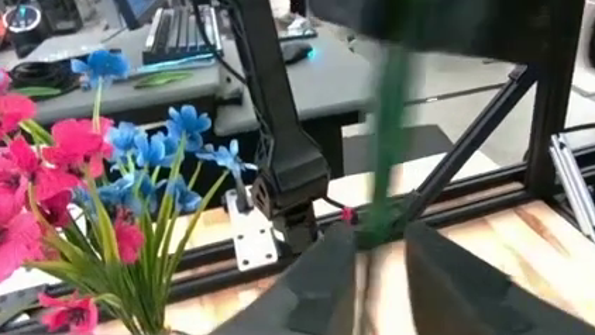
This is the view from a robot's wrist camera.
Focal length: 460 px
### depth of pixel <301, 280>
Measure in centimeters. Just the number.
7.5

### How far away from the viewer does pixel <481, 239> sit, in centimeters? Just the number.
59.0

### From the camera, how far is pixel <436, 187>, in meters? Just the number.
0.585

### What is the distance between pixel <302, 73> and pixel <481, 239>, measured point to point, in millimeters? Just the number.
588

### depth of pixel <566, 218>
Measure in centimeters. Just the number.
60.1

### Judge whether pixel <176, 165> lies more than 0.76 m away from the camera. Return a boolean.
False

